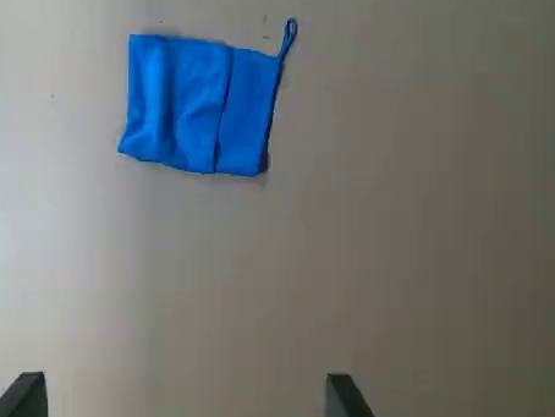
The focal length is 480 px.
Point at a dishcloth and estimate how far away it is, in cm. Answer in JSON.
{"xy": [203, 104], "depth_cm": 55.1}
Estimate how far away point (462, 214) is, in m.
0.57
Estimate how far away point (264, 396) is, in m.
0.62
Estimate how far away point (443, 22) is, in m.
0.54
